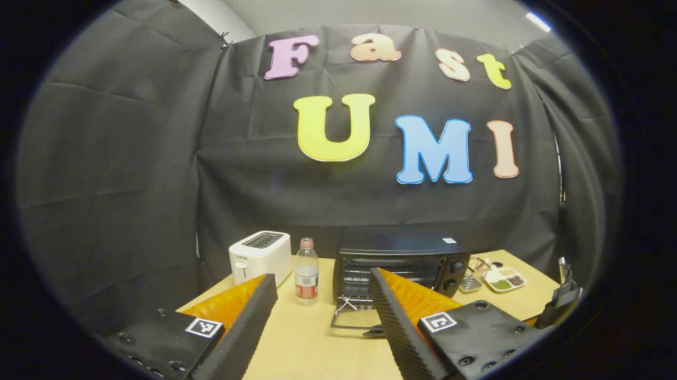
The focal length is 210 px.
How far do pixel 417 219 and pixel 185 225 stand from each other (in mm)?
1003

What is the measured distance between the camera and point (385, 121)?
2.638ft

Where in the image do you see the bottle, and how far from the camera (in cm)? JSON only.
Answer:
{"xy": [306, 278], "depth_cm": 47.6}

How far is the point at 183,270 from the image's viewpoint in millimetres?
652

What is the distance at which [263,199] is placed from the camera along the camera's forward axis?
0.85 meters

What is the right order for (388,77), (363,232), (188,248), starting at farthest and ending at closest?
(388,77) → (188,248) → (363,232)

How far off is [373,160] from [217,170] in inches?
28.28

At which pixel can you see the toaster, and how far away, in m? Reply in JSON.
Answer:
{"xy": [261, 256], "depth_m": 0.496}

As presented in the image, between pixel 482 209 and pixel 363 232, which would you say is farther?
pixel 482 209

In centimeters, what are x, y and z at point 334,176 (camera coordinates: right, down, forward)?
(-1.6, -6.1, 82.2)

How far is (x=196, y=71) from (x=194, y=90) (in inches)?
5.56

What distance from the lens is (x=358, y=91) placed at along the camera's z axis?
2.665 feet

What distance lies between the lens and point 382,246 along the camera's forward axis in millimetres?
505

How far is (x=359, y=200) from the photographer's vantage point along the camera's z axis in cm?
82.1

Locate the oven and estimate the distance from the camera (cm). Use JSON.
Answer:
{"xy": [401, 259], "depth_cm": 45.7}

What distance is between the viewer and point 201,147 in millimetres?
833

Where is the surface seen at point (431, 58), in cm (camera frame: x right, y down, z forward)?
(51.2, -76.1, 76.5)

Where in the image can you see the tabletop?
(302,351)

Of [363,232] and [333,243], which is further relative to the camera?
[333,243]

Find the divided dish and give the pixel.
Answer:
(503,279)

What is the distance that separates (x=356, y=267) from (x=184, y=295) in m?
0.81

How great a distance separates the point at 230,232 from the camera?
86.9 centimetres
